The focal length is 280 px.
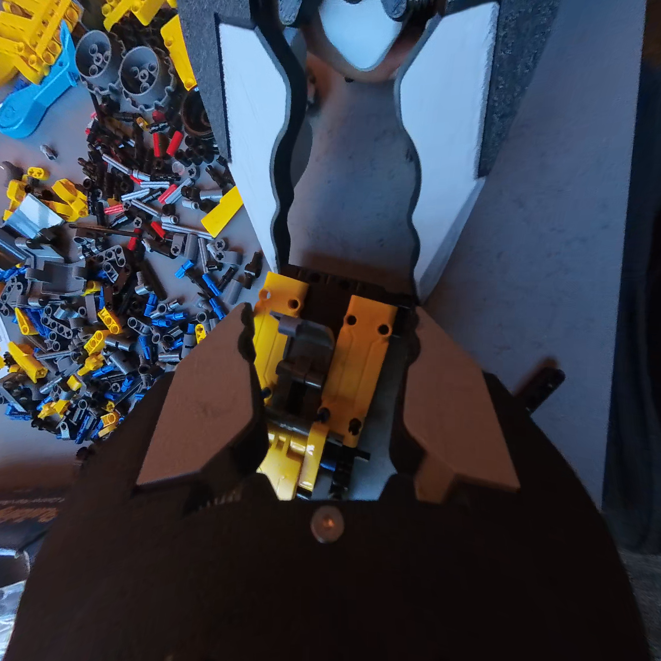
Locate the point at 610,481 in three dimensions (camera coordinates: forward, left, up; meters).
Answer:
(0.221, -0.223, -0.121)

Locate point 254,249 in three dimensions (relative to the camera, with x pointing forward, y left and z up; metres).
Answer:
(0.179, 0.049, 0.052)

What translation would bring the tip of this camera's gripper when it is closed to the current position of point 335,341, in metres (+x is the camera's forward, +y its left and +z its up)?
(-0.011, -0.003, -0.020)

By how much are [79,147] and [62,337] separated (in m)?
0.14

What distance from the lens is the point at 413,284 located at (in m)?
0.13

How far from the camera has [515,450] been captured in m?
0.07

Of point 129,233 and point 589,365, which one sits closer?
point 589,365

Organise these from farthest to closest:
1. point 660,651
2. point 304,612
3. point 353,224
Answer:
point 660,651, point 353,224, point 304,612

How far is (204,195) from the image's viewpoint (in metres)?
0.18

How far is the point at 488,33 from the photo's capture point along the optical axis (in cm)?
7.2

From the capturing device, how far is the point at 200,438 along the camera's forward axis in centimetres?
6.9

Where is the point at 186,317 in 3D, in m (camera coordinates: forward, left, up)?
(0.186, 0.097, 0.009)

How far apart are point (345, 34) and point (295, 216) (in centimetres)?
8.8

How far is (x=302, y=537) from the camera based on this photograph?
0.05 metres

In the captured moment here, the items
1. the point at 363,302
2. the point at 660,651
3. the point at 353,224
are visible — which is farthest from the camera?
the point at 660,651

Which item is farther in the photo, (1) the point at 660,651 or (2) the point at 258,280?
(1) the point at 660,651

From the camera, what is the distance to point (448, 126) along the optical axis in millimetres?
86

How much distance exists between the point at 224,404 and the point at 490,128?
4.45 inches

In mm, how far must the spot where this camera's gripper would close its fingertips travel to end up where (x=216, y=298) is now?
83

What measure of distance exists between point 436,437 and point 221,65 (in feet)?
0.44

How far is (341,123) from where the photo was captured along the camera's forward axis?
0.17 metres

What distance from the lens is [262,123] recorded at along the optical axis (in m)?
0.10

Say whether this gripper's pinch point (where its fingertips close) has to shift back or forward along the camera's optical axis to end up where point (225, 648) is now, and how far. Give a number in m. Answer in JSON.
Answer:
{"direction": "back", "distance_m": 0.115}

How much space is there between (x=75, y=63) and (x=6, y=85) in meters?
0.09

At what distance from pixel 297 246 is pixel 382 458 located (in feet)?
0.46

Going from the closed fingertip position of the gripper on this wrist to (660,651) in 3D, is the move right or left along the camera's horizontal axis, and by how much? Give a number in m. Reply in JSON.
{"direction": "right", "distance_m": 0.870}

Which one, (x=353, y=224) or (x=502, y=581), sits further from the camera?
(x=353, y=224)
